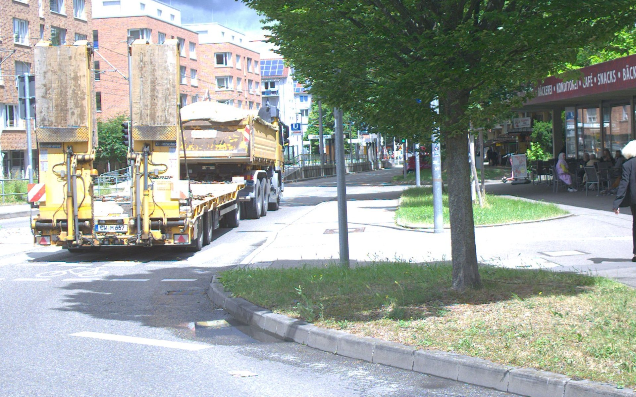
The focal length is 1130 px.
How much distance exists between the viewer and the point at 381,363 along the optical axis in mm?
8751

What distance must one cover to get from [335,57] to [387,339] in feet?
10.3

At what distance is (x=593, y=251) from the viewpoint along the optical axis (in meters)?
17.0

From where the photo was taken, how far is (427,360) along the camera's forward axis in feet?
27.6

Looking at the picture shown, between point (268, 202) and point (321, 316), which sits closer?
point (321, 316)

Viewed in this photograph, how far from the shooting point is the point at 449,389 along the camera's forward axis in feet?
26.0

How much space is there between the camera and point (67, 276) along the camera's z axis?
1650 centimetres

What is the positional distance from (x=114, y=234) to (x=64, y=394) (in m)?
10.0

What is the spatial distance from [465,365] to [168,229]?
10.3m

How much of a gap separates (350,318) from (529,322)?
171 centimetres

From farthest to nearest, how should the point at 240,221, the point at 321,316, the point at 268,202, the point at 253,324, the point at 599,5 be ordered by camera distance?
the point at 268,202 → the point at 240,221 → the point at 253,324 → the point at 321,316 → the point at 599,5

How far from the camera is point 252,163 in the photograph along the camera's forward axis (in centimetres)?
2911

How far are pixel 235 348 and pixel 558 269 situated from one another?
5.82m

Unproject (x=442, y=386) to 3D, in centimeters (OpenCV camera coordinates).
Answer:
(90, 136, 807)

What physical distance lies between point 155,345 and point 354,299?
2.19m

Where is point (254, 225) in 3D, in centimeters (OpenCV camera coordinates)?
(-148, 74, 2757)

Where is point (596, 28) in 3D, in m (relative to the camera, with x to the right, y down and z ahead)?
(2.68, -1.58, 10.85)

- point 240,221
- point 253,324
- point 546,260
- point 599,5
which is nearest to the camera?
point 599,5

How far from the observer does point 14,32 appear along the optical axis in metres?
71.1

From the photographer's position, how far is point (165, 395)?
797 cm

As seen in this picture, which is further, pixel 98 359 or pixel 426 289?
pixel 426 289

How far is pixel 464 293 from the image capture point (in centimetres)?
1087
